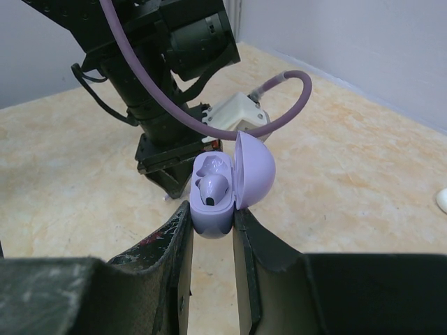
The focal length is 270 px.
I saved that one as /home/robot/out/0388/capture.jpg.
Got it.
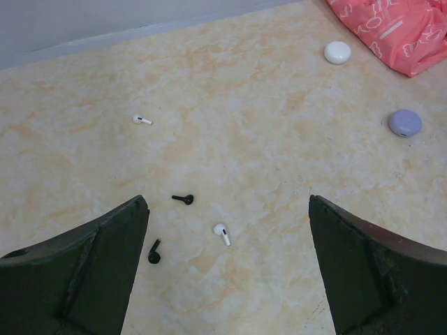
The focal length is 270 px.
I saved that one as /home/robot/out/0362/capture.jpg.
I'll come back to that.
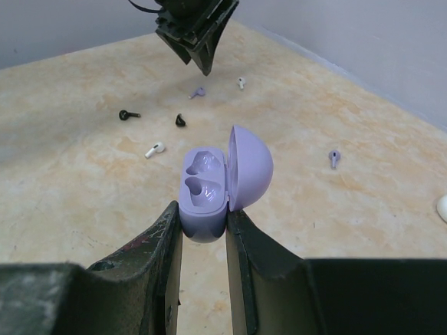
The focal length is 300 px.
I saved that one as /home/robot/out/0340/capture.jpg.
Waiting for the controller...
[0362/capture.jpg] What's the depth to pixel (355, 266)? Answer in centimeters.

9.4 centimeters.

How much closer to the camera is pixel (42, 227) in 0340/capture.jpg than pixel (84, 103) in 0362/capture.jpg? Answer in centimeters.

14.8 centimeters.

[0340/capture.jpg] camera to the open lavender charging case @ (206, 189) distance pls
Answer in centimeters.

13.2 centimeters.

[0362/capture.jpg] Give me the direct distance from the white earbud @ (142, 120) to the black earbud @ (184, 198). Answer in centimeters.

15.9 centimeters.

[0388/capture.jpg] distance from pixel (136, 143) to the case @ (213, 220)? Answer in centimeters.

40.2 centimeters.

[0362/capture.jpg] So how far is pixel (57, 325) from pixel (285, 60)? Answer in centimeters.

53.9 centimeters.

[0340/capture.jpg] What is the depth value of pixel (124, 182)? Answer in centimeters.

38.7 centimeters.

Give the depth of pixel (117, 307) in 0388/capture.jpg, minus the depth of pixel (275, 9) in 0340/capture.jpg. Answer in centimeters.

-67.5 centimeters.

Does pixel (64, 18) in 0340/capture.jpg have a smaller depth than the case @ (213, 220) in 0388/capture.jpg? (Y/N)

N.

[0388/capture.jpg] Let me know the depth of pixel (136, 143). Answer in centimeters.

48.5 centimeters.

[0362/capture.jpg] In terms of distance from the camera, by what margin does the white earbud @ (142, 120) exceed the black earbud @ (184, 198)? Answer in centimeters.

5.9 centimeters.

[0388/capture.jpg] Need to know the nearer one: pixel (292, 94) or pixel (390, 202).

Pixel (390, 202).

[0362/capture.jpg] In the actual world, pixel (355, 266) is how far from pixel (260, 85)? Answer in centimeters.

44.4 centimeters.

